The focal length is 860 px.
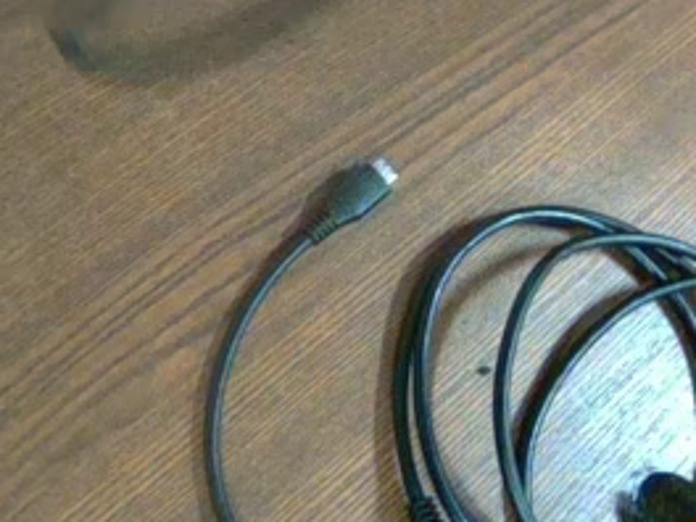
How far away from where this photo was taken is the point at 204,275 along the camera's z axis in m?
0.32

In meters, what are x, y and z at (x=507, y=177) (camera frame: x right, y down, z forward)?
(0.065, -0.035, 0.368)

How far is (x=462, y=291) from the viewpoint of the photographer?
34.5 centimetres

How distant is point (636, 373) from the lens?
356mm

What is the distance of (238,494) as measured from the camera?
29.6 centimetres

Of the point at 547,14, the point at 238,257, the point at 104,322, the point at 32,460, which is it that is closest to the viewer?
the point at 32,460

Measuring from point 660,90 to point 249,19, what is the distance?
191 millimetres

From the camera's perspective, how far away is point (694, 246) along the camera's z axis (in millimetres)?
372

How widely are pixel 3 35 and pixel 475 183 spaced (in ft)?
0.66

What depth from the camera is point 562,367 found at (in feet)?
1.13

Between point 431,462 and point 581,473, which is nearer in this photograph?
point 431,462

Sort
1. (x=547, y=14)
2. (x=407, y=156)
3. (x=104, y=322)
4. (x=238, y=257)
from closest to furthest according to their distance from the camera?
(x=104, y=322), (x=238, y=257), (x=407, y=156), (x=547, y=14)

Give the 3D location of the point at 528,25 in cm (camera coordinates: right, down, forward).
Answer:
(8.0, -10.7, 39.7)

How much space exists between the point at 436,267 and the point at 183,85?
0.406ft

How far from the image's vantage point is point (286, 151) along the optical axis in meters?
0.34

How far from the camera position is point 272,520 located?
0.974 ft

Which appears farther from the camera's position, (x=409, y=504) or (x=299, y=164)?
(x=299, y=164)

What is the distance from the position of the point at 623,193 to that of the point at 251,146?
16.2 centimetres

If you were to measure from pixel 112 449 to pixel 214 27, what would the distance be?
175 mm

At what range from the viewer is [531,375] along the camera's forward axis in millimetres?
343

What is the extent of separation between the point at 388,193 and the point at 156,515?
5.90 inches

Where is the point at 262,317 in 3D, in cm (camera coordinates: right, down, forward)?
(-3.3, 2.1, 31.8)

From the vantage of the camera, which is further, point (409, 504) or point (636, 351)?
point (636, 351)
